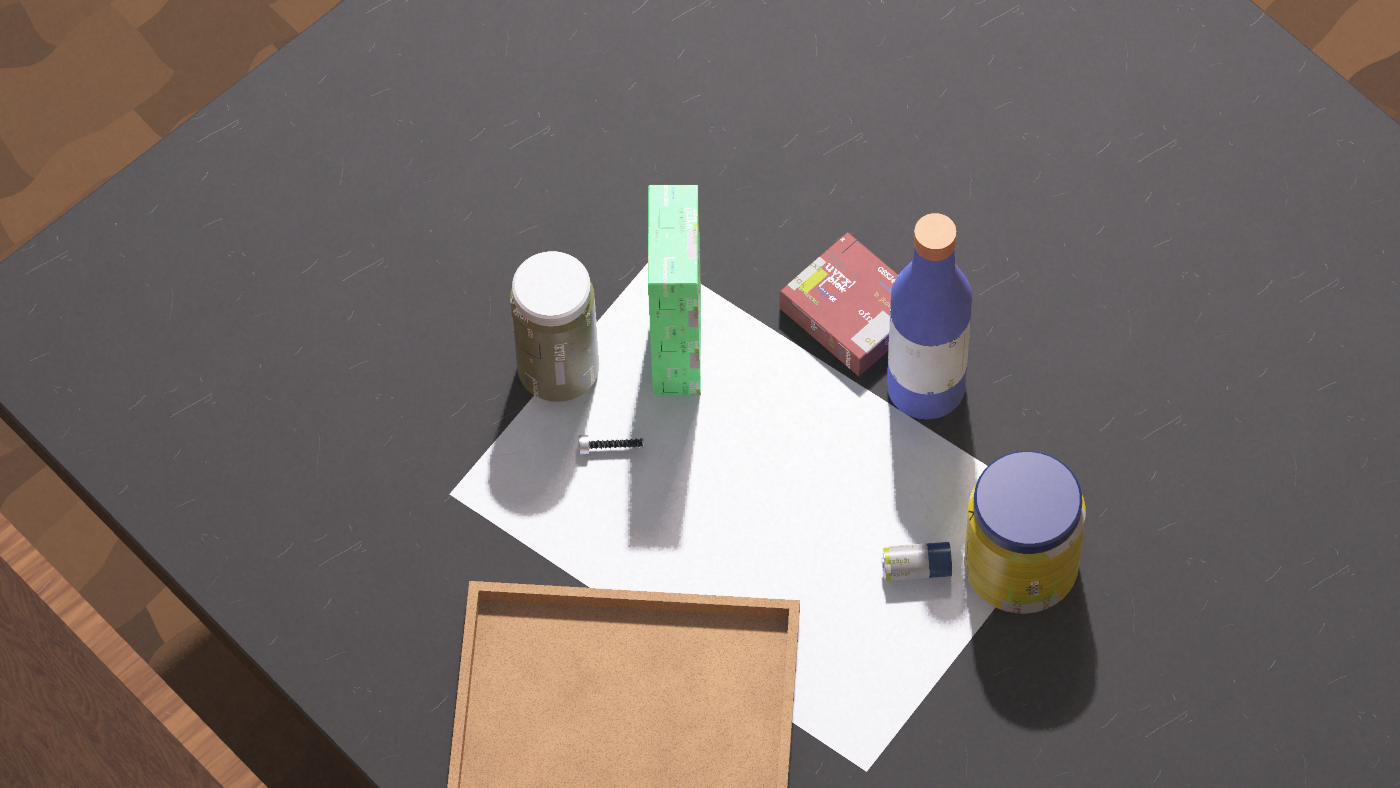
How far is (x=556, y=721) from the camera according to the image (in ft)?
11.043

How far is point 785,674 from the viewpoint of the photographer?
11.038 feet

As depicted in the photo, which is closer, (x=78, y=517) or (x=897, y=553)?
(x=897, y=553)

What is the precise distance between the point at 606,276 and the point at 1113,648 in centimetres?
49.7

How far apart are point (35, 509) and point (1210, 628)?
1244 mm

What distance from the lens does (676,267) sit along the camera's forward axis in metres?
3.355

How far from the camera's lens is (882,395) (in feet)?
11.470

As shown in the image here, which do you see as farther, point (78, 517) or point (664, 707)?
point (78, 517)

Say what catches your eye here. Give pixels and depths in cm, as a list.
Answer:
- box (844, 303): 350.3 cm
- battery (917, 561): 340.0 cm

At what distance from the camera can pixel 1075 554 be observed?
11.016 ft

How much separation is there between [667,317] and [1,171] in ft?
3.752

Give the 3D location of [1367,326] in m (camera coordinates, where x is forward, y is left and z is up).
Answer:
(3.519, -0.514, 0.052)

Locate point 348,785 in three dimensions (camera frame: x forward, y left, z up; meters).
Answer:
(4.021, 0.309, -0.344)

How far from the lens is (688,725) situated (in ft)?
11.033

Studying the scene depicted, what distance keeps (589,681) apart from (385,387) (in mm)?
297

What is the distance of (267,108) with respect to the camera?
362.8 cm

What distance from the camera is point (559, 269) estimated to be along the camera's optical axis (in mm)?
3401
